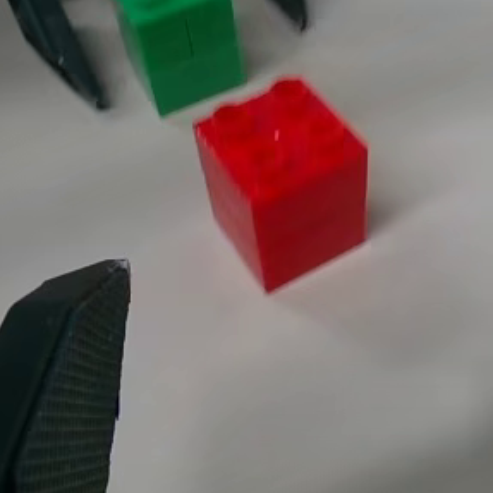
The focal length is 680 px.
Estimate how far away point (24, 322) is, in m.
0.075
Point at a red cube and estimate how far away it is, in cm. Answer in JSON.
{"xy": [286, 167], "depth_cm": 14.8}
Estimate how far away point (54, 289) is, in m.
0.083
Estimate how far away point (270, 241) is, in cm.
15.5
